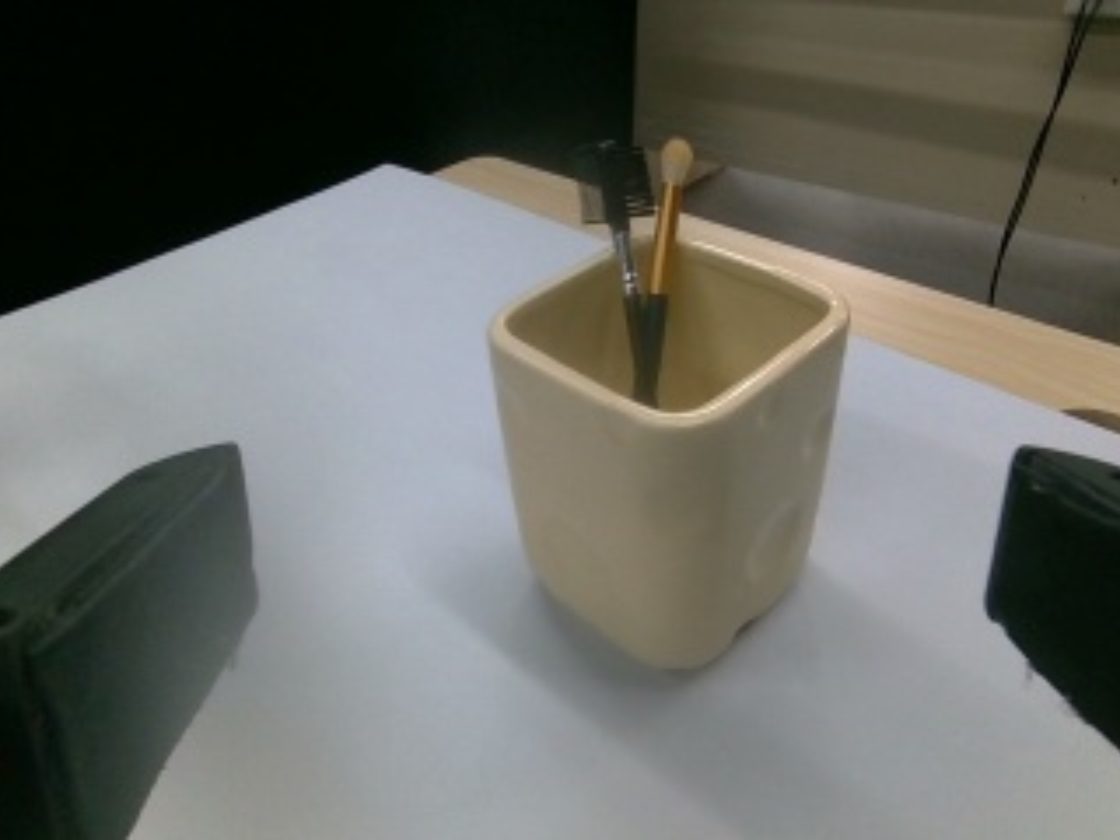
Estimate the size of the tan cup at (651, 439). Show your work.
Real size ≈ 13.3 cm
Endpoints: (618, 646), (683, 241)
Apparent size = √((683 - 618)² + (646 - 241)²) = 410 px
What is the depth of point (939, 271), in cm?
157.4
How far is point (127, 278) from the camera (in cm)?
52.3
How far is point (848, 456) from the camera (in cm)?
32.0
